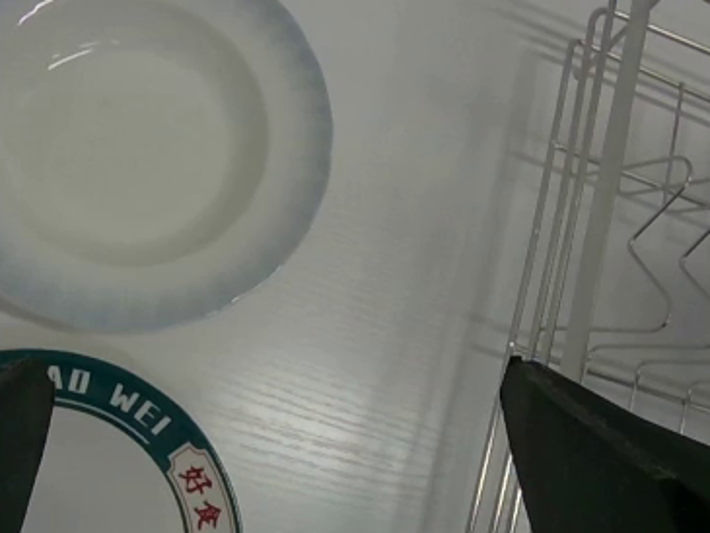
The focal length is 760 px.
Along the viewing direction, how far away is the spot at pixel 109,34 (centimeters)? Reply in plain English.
Measured from the camera, the spot at pixel 109,34 is 34.7 cm away.
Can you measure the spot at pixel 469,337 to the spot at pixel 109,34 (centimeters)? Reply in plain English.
As the crow flies, the spot at pixel 469,337 to the spot at pixel 109,34 is 22.5 cm.
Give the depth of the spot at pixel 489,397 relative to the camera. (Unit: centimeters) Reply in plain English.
The spot at pixel 489,397 appears at a camera distance of 38.0 cm.
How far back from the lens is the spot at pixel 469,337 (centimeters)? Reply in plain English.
The spot at pixel 469,337 appears at a camera distance of 38.3 cm.
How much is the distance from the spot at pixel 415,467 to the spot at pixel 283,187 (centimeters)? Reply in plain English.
The segment joining the spot at pixel 415,467 and the spot at pixel 283,187 has a length of 14.6 cm.
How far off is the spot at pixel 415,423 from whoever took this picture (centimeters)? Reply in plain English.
The camera sees the spot at pixel 415,423 at a depth of 36.6 cm.
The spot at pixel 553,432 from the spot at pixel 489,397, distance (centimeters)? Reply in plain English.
The distance of the spot at pixel 553,432 from the spot at pixel 489,397 is about 26.5 cm.
